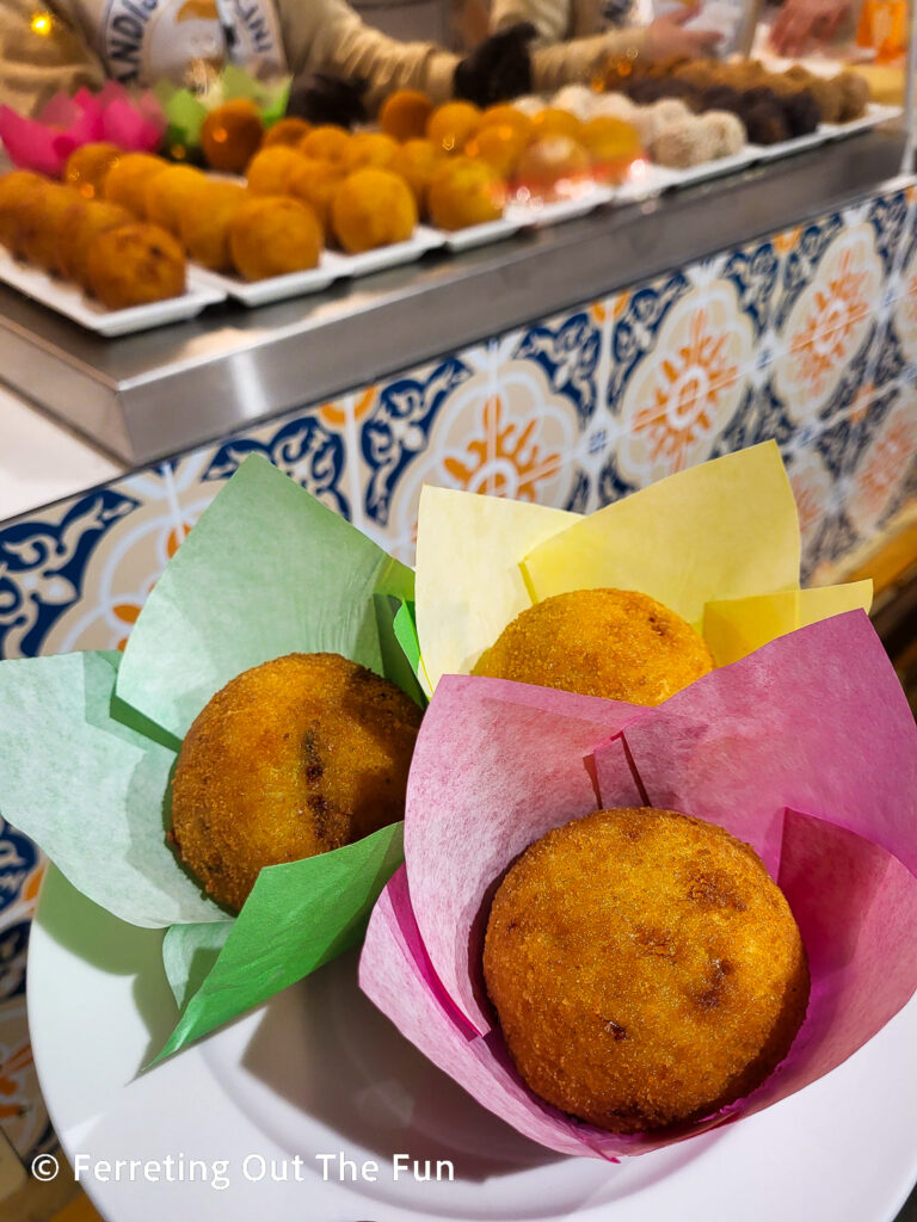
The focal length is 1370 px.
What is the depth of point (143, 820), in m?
0.259
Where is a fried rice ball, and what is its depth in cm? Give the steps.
Location: (644, 969)
Edge pixels: (525, 850), (758, 1084)
Apparent size = √((758 − 525)² + (1084 − 850)²) = 330 px
Actual size ≈ 5.5 cm
Distance = focal length × actual size ÷ apparent size = 1370 × 5.5 ÷ 330 = 22.8 cm
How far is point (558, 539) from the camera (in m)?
0.273
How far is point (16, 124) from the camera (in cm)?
37.7
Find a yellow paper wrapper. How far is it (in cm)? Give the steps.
Location: (625, 548)
Edge pixels: (416, 576), (871, 584)
Apparent size = √((871 − 416)² + (584 − 576)²) = 455 px
Actual size ≈ 8.9 cm
Distance = focal length × actual size ÷ apparent size = 1370 × 8.9 ÷ 455 = 26.8 cm
